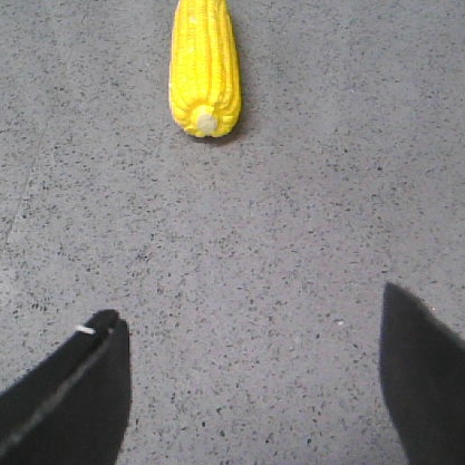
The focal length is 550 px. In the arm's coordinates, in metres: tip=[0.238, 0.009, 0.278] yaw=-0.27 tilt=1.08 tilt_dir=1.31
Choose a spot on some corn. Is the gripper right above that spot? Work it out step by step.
Corn: at (205, 57)
Going straight down, the gripper lands: below the picture
Offset right in the picture ≈ -0.035 m
Offset up in the picture ≈ 0.269 m
Picture right, in the arm's axes = (cos(yaw), sin(yaw)) = (cos(-0.27), sin(-0.27)) = (0.964, -0.267)
Picture up, in the arm's axes = (-sin(yaw), cos(yaw)) = (0.267, 0.964)
Move = offset right * picture right + offset up * picture up = -0.035 * (0.964, -0.267) + 0.269 * (0.267, 0.964) = (0.038, 0.269) m
Target = tip + move = (0.238, 0.009) + (0.038, 0.269) = (0.276, 0.278) m
Distance to move = sqrt(0.038^2 + 0.269^2) = 0.272 m
Lined up (within 0.02 m)? 0.272 >= 0.02, so no
